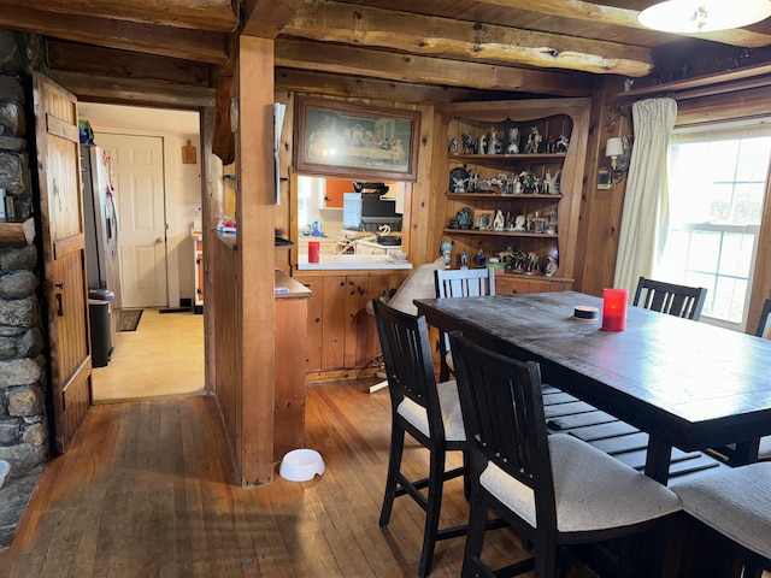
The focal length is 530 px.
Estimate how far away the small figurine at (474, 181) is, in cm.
410.9
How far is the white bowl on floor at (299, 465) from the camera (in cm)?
257.0
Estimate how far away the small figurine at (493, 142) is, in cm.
401.6
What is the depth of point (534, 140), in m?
3.955
